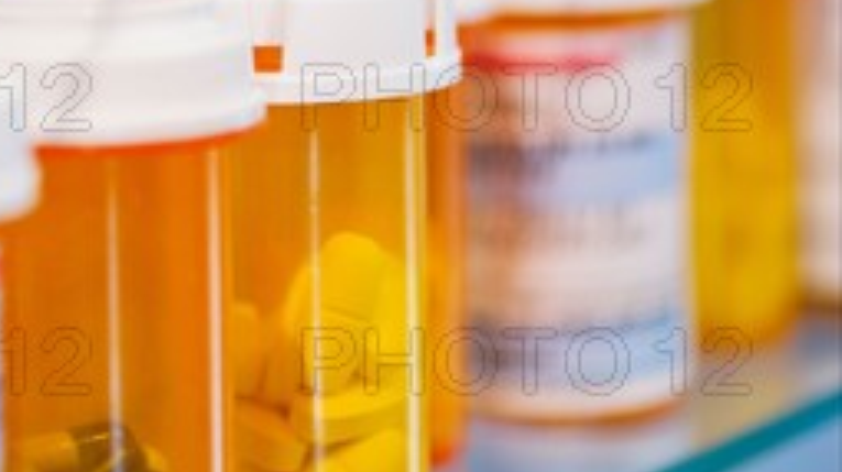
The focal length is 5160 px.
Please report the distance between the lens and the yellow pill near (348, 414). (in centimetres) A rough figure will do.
The yellow pill near (348, 414) sits about 65 cm away.
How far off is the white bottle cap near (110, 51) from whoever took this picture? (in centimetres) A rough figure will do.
Estimated at 61 cm.
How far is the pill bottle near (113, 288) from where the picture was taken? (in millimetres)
Roughly 614 mm.
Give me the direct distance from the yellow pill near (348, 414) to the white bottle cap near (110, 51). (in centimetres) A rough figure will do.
Approximately 7 cm.
